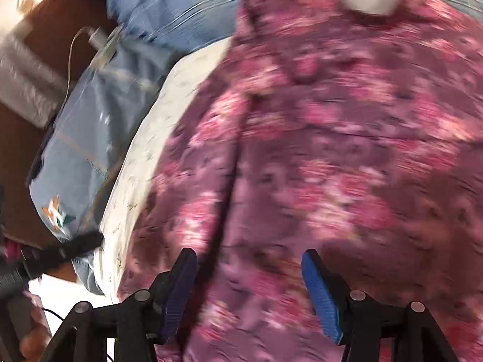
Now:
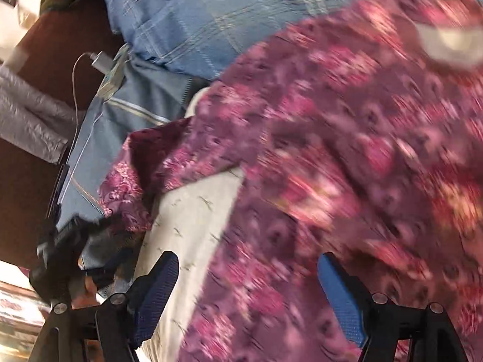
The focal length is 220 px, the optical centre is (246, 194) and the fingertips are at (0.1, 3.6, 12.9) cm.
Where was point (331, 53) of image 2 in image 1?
[278, 17]
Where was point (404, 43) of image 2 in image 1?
[335, 5]
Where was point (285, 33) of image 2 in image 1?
[244, 5]
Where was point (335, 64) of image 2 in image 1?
[281, 24]
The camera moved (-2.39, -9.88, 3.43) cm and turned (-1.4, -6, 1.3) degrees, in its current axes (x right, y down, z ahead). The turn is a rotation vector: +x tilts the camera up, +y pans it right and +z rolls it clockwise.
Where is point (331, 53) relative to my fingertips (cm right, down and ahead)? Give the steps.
Same point in image 1: (278, 17)
Lens distortion: too large to triangulate
Estimated depth ≈ 18.0 cm
Right of the camera ≈ 8.8 cm
Down from the camera ≈ -14.6 cm
From the fingertips = (right, down, depth) − fingertips = (8.8, -14.6, 18.0) − (0.1, 3.6, 12.9) = (8.7, -18.2, 5.1) cm
If I closed now, would that point be between the fingertips? no
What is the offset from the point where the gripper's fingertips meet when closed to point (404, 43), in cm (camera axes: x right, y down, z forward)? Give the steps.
Same point in image 1: (335, 5)
Lens distortion: too large to triangulate
Estimated depth ≈ 13.0 cm
Right of the camera ≈ 15.2 cm
Down from the camera ≈ -14.5 cm
From the fingertips = (right, down, depth) − fingertips = (15.2, -14.5, 13.0) − (0.1, 3.6, 12.9) = (15.1, -18.1, 0.1) cm
If I closed now, would that point be between the fingertips? no
